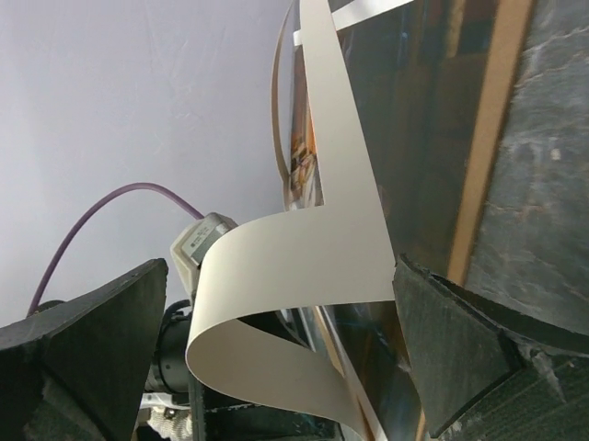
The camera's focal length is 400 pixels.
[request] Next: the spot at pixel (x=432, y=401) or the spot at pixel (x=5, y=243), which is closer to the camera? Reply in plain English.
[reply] The spot at pixel (x=432, y=401) is closest.
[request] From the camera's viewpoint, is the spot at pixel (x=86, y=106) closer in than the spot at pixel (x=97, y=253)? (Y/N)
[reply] Y
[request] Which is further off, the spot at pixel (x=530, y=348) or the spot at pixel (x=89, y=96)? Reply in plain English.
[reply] Looks like the spot at pixel (x=89, y=96).
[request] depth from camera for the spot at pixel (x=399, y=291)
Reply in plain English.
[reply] About 141 millimetres from the camera.
